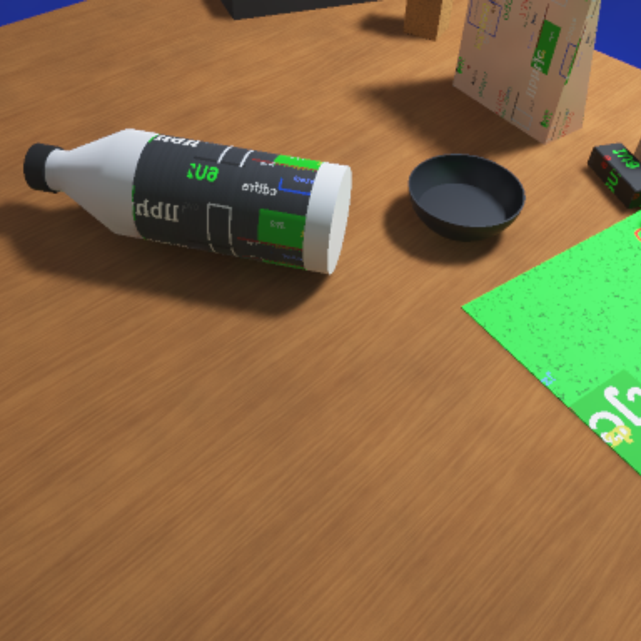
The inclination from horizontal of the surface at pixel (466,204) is 0°.
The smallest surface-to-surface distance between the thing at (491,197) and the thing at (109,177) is 1.6 inches.
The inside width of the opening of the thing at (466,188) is 3.0 inches.
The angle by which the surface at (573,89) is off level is 90°.
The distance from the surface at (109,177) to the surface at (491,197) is 10.2 inches.
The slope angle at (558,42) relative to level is 90°.
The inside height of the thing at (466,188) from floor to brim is 0.8 inches.
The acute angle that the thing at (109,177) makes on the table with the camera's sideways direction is 13°.
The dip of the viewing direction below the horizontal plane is 49°.
